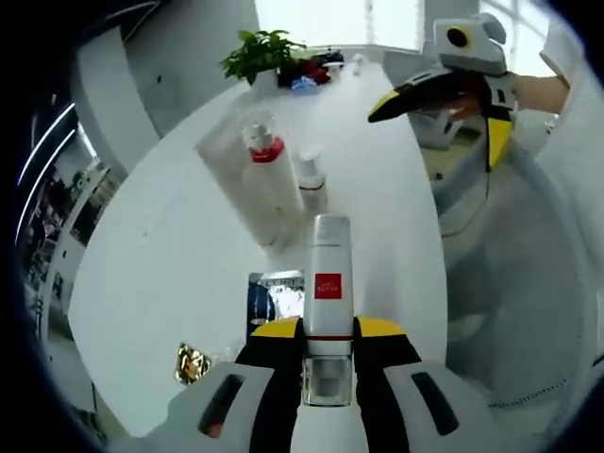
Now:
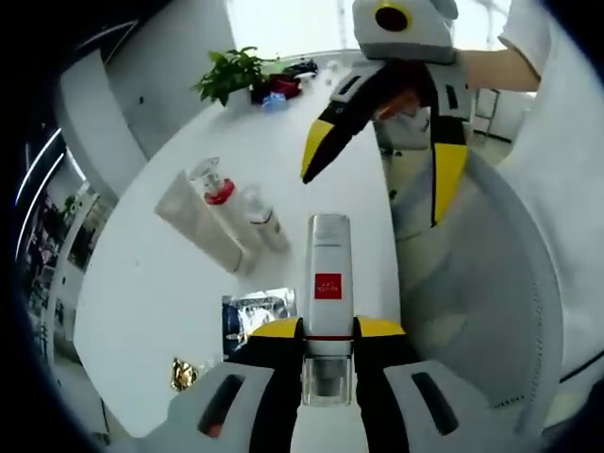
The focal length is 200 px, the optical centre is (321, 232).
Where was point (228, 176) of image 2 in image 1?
hidden
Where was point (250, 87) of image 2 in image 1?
[277, 70]
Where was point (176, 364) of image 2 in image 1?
[183, 352]
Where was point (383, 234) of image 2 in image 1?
[428, 219]
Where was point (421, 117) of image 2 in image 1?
[443, 119]
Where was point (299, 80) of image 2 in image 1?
[327, 69]
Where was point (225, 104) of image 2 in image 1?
[252, 83]
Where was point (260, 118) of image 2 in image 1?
[288, 100]
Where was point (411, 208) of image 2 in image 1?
[454, 196]
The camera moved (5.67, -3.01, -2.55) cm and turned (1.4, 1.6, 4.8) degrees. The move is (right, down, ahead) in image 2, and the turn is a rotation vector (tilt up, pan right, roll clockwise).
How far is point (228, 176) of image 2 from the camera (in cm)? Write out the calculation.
Same point in image 1: hidden, so can't triangulate
Depth ~ 47.1 cm
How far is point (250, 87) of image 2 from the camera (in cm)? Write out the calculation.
Same point in image 1: (277, 70)
Lens distortion: too large to triangulate
Depth ~ 75.2 cm
